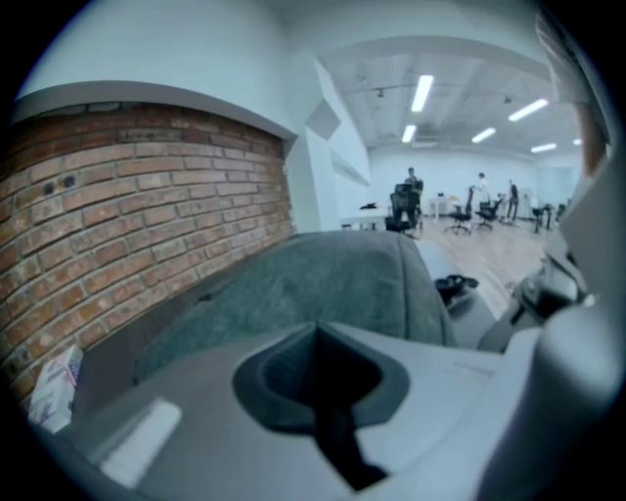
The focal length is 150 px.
Depth estimate for point (186, 183), please.
[a] 26.7 centimeters [b] 17.6 centimeters [c] 40.5 centimeters
-> [c]
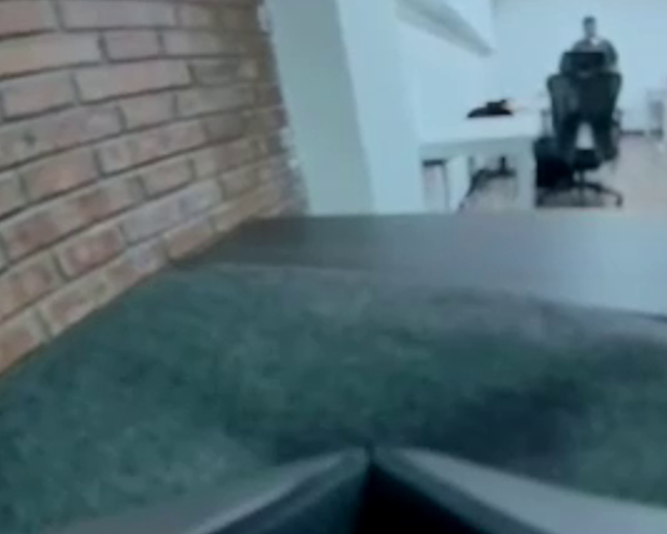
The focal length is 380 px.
Depth estimate for point (163, 163), please.
[a] 63.1 centimeters [b] 242.8 centimeters [c] 123.8 centimeters
-> [a]
